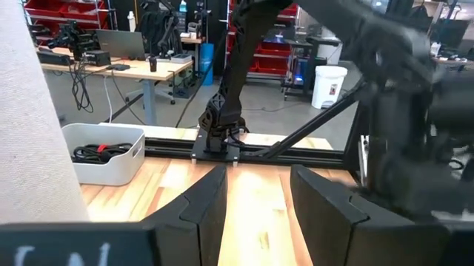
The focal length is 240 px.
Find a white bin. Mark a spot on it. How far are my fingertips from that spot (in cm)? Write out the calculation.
Where the fingertips would meet: at (261, 177), depth ≈ 11.0 cm
White bin: at (331, 74), depth ≈ 345.4 cm
Forward = object depth − fingertip depth = 345.4 − 11.0 = 334.4 cm
Right of the fingertips ≈ 132.5 cm
Down from the fingertips ≈ -90.2 cm
Total distance = √(forward² + right² + down²) = √(334.4² + 132.5² + (-90.2)²) = 370.8 cm
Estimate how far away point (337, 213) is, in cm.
6.6
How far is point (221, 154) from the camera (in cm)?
63.0
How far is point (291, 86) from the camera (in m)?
3.91
